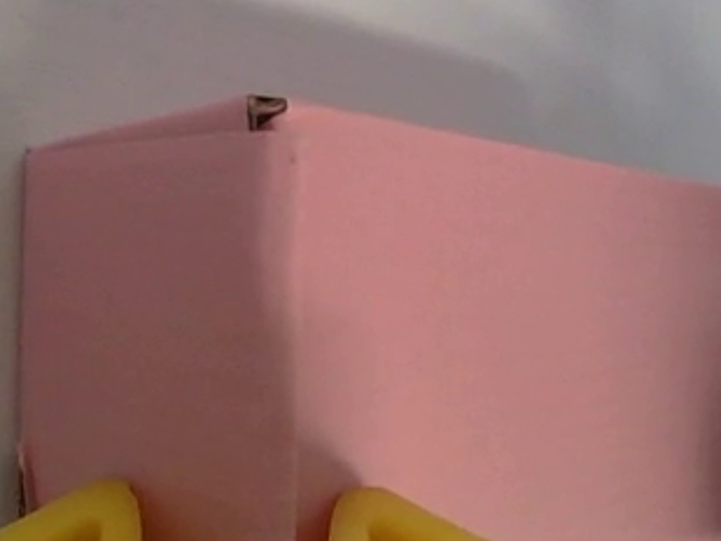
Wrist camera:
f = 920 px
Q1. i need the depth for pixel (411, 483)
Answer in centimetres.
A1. Around 10.7 cm

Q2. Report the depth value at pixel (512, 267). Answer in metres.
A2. Around 0.126 m

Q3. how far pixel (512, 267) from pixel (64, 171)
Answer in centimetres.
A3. Around 6.1 cm

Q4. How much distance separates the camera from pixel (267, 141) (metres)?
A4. Around 0.085 m

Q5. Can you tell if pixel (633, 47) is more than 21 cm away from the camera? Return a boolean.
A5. True

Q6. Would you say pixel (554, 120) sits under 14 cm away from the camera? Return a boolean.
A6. False

